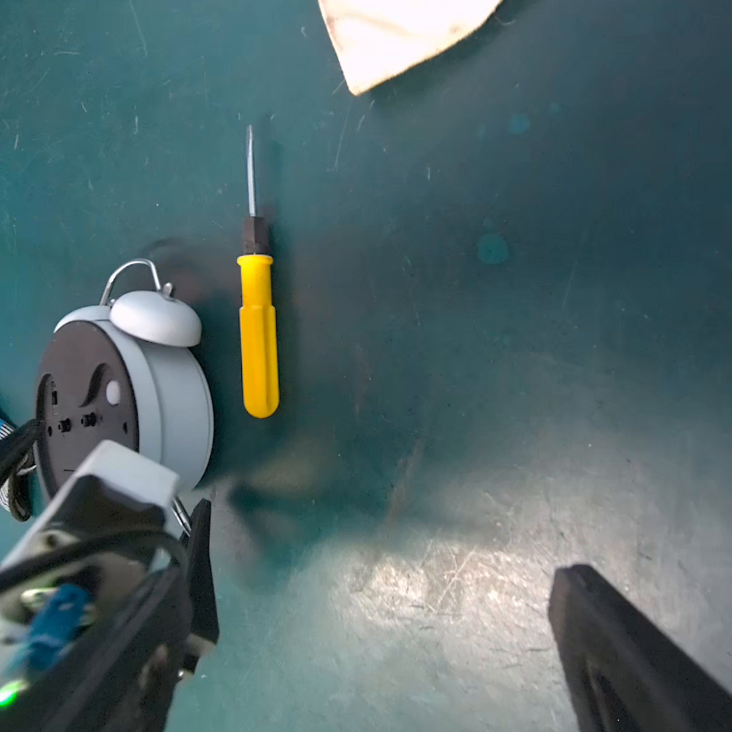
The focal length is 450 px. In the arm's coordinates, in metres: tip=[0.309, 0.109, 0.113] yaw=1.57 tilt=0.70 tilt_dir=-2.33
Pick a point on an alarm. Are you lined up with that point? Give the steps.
Alarm: at (152, 391)
Where the gripper would land, going straight down: (496, 479)
Offset right in the picture ≈ -0.168 m
Offset up in the picture ≈ 0.028 m
Picture right, in the arm's axes = (cos(yaw), sin(yaw)) = (cos(1.57), sin(1.57)) = (0.001, 1.000)
Picture up, in the arm's axes = (-sin(yaw), cos(yaw)) = (-1.000, 0.001)
Move = offset right × picture right + offset up × picture up = -0.168 × (0.001, 1.000) + 0.028 × (-1.000, 0.001) = (-0.028, -0.168) m
Target = tip + move = (0.309, 0.109) + (-0.028, -0.168) = (0.281, -0.059) m
Length of the move = √((-0.028)² + (-0.168)²) = 0.170 m
Lined up (within 0.02 m)? 0.170 ≥ 0.02, so no
